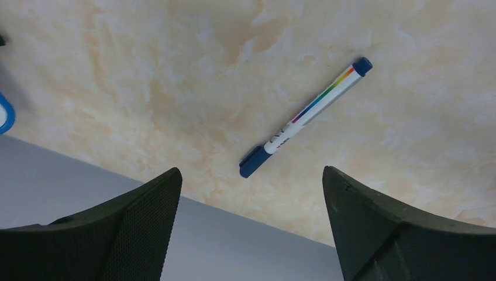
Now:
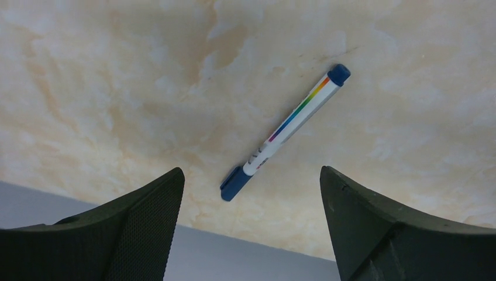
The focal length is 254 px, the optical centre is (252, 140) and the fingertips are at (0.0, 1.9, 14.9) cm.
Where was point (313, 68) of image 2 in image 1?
[340, 60]
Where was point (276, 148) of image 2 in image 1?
[297, 129]
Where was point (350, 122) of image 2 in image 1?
[366, 111]
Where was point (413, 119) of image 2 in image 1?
[422, 113]
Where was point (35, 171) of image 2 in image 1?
[68, 137]
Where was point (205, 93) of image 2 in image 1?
[241, 74]
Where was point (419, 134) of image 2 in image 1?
[425, 127]
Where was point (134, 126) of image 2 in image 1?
[170, 100]
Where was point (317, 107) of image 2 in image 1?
[339, 95]
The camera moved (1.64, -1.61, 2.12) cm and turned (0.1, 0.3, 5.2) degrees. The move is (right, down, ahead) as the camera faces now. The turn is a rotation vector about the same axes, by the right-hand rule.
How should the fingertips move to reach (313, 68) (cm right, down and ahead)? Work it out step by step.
Match in image 1: (340, 60)
Lens distortion: small
Corrected for the turn = (340, 60) rotated by (-0.1, -0.3, -5.2) degrees = (331, 53)
Shift in x = 331 − 313 = 18 px
Pixels from centre = 331 − 252 = 79 px
Depth = (focal length × move right − pixels from centre × move ahead) ÷ shift = (254 × 1.64 − 79 × 2.12) ÷ 18 = (416.56 − 167.48) ÷ 18 = 249.08 ÷ 18 = 13.8 cm
Right of the camera = (x − centre x) × depth ÷ focal length = (313 − 252) × 13.8 ÷ 254 = 3.3 cm
Down from the camera = (y − centre y) × depth ÷ focal length = (68 − 140) × 13.8 ÷ 254 = -3.9 cm
Offset = (right, down, depth) − fingertips = (3.3, -3.9, 13.8) − (0.0, 1.9, 14.9) = (3.3, -5.8, -1.1) cm
Between the fingers? no
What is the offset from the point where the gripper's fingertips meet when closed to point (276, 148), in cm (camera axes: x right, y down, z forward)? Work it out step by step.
Match in image 1: (297, 129)
Lens distortion: small
Corrected for the turn = (297, 129) rotated by (-0.1, -0.3, -5.2) degrees = (294, 125)
Shift in y = 125 − 148 = -23 px
Pixels from centre = 125 − 140 = -15 px
Depth = (focal length × move down − pixels from centre × move ahead) ÷ shift = (254 × (-1.61) − (-15) × 2.12) ÷ (-23) = (-408.94 − (-31.8)) ÷ (-23) = -377.14 ÷ (-23) = 16.4 cm
Right of the camera = (x − centre x) × depth ÷ focal length = (276 − 252) × 16.4 ÷ 254 = 1.5 cm
Down from the camera = (y − centre y) × depth ÷ focal length = (148 − 140) × 16.4 ÷ 254 = 0.5 cm
Offset = (right, down, depth) − fingertips = (1.5, 0.5, 16.4) − (0.0, 1.9, 14.9) = (1.5, -1.4, 1.5) cm
Between the fingers? no
